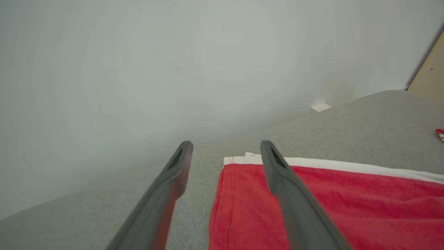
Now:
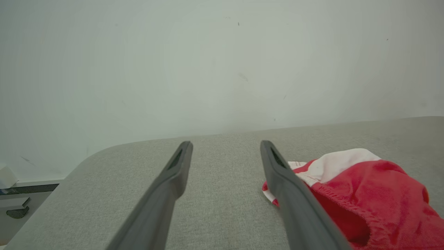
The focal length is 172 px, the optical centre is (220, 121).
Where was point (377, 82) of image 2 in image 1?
[343, 68]
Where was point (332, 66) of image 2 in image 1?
[299, 55]
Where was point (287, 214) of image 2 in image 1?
on the gripper
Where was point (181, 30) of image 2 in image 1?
[89, 18]
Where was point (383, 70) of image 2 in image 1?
[349, 55]
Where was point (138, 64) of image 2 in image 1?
[31, 76]
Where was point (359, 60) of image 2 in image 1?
[327, 46]
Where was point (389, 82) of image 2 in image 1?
[354, 67]
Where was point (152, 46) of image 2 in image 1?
[45, 47]
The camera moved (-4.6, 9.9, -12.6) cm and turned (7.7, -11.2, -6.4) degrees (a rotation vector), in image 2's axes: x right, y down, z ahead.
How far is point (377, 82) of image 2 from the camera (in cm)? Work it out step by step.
In image 1: (343, 68)
Lens distortion: too large to triangulate
Depth ≈ 66.2 cm
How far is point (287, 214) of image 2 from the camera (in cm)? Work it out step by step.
In image 1: it moves with the camera, so can't triangulate
Depth ≈ 6.7 cm
